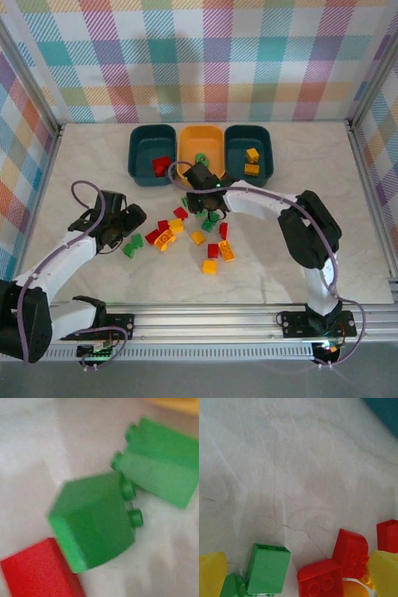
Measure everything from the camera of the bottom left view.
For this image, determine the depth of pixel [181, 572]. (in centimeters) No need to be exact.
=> 14cm
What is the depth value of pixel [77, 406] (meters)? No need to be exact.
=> 0.16m
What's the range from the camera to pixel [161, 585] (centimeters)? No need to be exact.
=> 14cm
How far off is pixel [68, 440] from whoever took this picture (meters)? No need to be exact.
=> 0.16m
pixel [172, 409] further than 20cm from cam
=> no
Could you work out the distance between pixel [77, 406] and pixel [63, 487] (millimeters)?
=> 55mm
